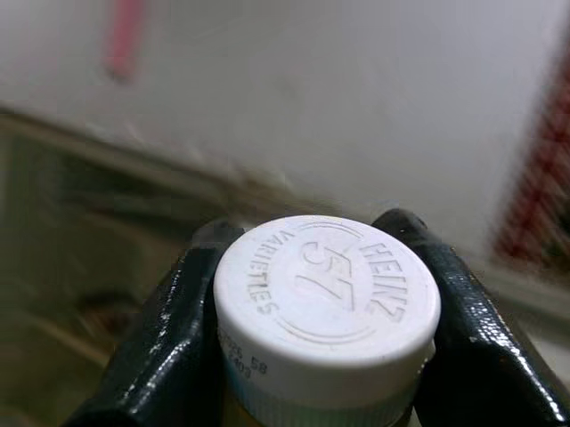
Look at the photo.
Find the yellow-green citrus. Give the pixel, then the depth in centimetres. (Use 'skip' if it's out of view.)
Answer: skip
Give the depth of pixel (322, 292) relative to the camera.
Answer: That's 6.1 cm.
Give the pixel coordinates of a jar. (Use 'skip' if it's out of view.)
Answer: (324, 311)
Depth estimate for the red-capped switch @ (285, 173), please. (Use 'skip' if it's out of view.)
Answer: skip
